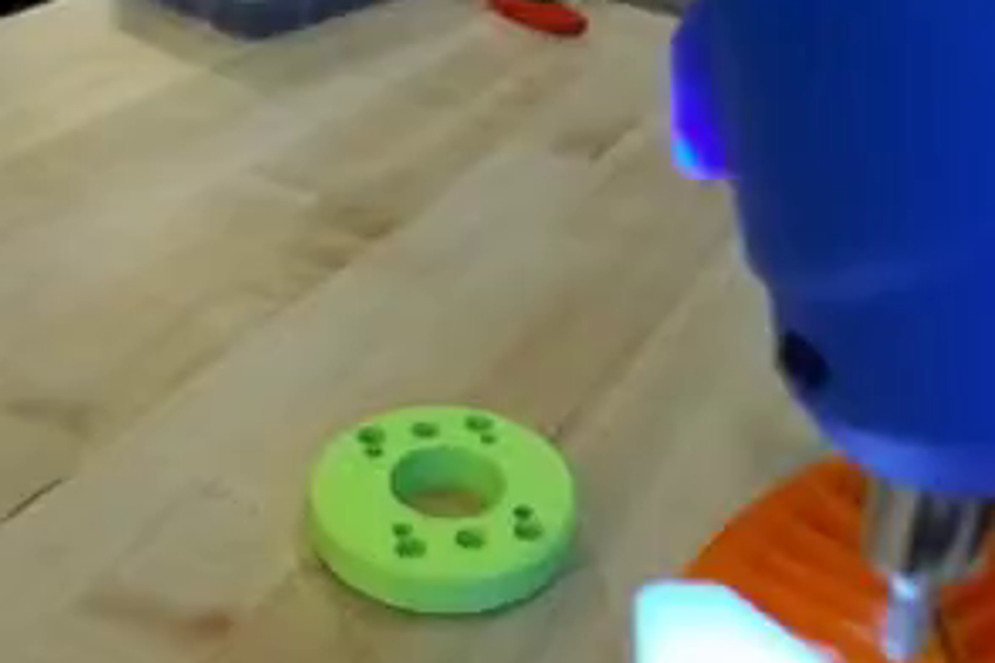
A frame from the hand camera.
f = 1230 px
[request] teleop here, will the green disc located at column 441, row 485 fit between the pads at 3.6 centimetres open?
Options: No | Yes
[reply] No
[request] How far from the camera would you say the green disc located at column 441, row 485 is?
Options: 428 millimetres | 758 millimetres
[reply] 428 millimetres
